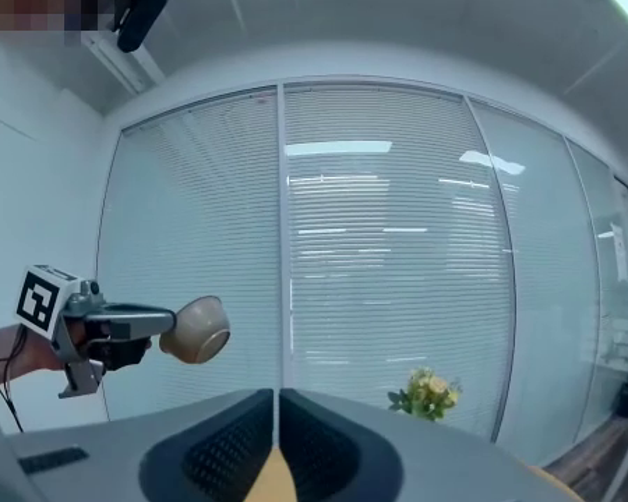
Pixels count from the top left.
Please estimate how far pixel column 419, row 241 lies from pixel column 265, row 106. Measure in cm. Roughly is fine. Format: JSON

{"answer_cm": 100}

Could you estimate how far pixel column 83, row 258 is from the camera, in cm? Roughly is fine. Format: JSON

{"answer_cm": 79}

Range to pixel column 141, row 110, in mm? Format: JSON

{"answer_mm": 1027}

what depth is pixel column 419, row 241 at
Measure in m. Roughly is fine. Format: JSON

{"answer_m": 0.88}

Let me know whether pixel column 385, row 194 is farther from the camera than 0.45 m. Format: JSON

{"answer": true}

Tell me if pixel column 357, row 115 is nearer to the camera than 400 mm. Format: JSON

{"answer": false}

